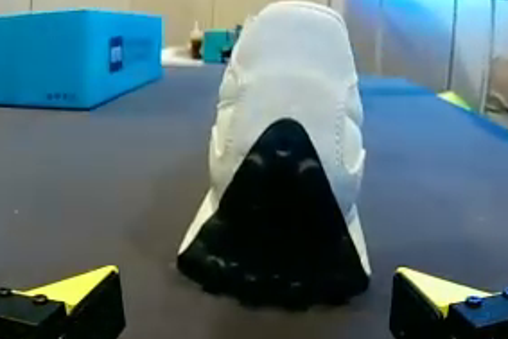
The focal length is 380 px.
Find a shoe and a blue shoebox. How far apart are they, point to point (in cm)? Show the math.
Shoe: at (275, 230), depth: about 14.8 cm
Blue shoebox: at (72, 60), depth: about 47.2 cm
Difference in the image plane: about 29.6 cm
Depth difference = 47.2 - 14.8 = 32.4 cm
Straight-line distance = sqrt(difference in the image plane^2 + depth difference^2) = sqrt(29.6^2 + 32.4^2) = 43.9 cm
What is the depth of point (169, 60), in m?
1.918
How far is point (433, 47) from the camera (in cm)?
212.9
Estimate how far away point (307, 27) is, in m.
0.139
